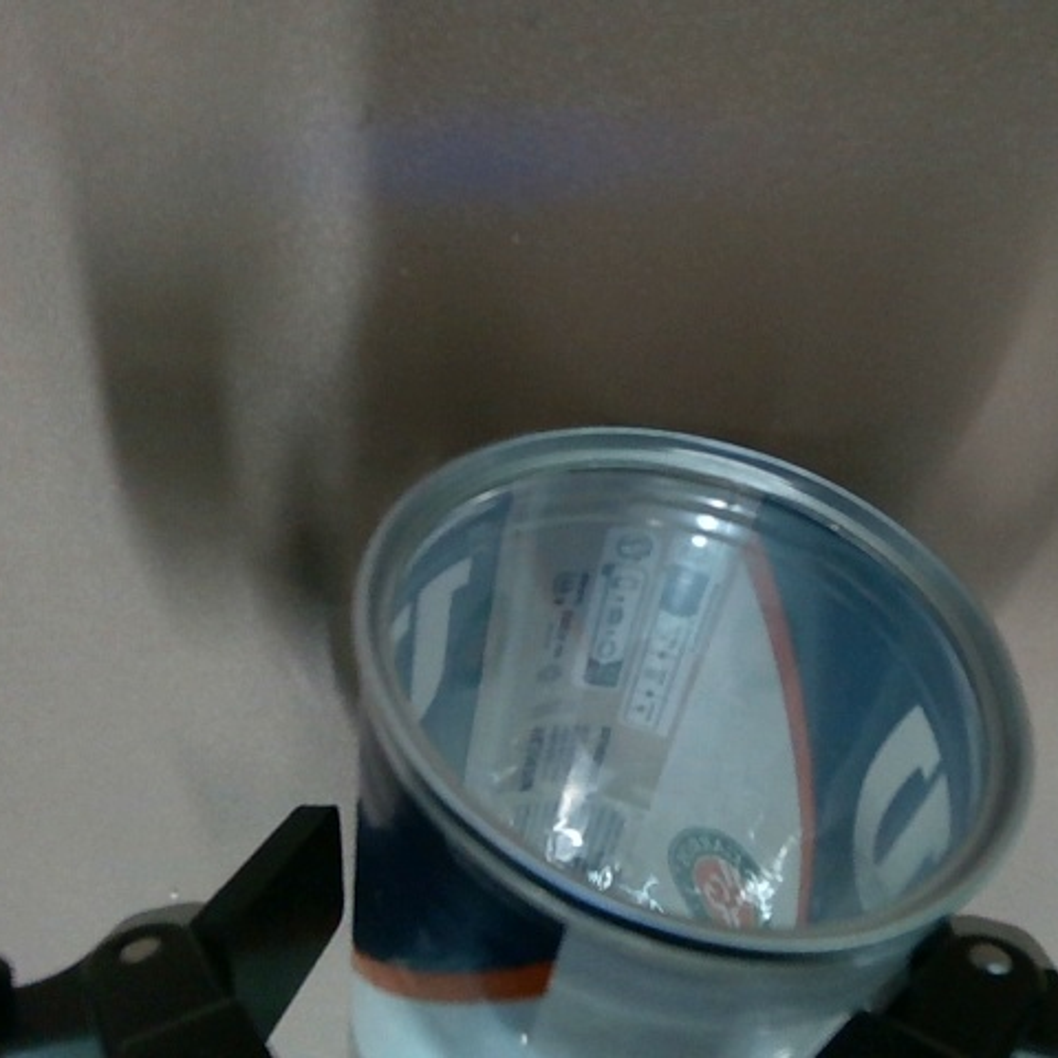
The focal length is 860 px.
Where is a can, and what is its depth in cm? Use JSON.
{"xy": [697, 750], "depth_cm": 15.3}
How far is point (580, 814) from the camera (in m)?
0.159
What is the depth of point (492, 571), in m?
0.135
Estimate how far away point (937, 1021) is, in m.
0.089
